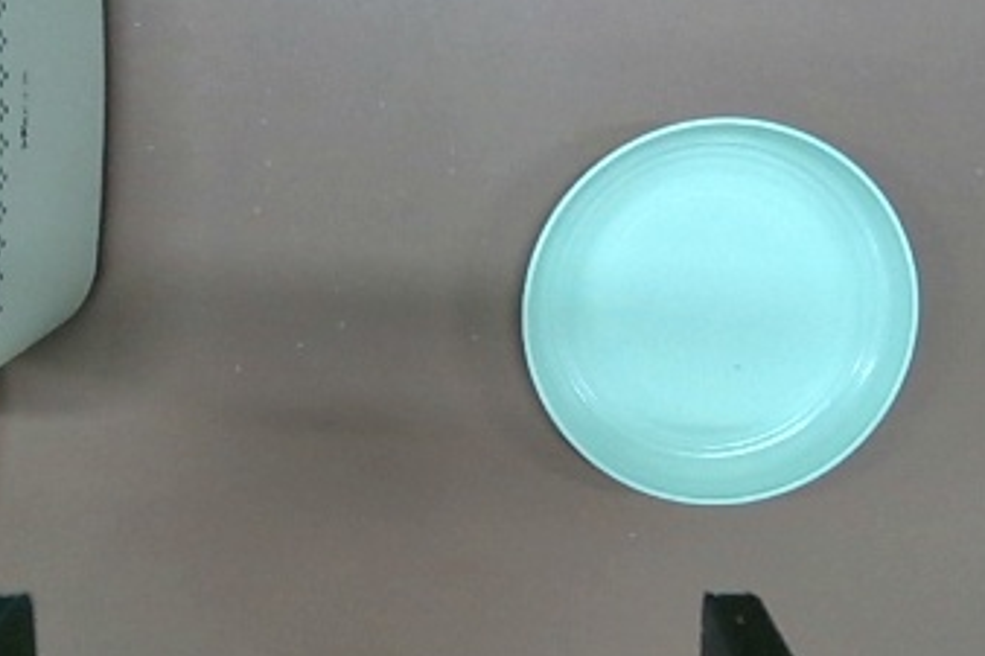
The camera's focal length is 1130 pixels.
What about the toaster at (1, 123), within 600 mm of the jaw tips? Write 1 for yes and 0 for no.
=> 1
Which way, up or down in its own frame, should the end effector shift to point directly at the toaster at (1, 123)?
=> up
